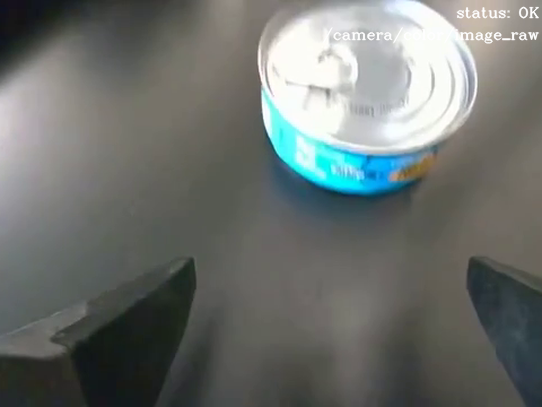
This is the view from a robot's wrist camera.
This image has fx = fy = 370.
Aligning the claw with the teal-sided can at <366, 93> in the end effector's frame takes 1.4 cm to the right and 4.9 cm up.
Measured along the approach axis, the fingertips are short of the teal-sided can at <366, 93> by 4.4 cm.
